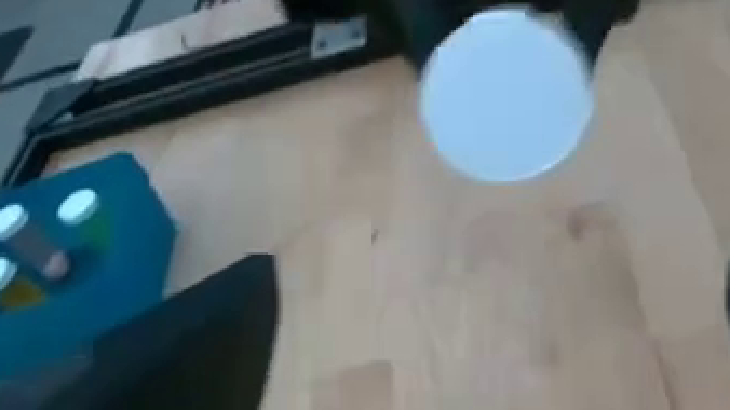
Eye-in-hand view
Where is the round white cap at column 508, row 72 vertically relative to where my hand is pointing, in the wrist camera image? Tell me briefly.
Should be 16 millimeters up.
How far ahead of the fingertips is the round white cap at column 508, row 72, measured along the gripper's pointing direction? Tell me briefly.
Roughly 83 millimeters.
